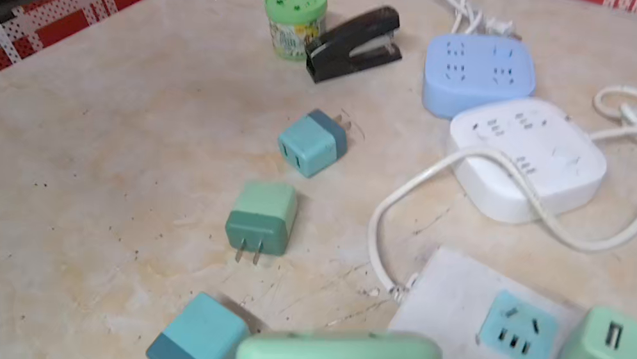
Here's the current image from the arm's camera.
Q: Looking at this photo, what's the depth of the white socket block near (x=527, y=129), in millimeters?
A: About 344 mm.
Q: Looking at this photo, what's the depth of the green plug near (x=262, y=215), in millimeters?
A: About 303 mm.
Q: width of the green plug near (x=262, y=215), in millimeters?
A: Just about 44 mm.
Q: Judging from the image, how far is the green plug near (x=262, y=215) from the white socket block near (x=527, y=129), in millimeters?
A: That's roughly 217 mm.
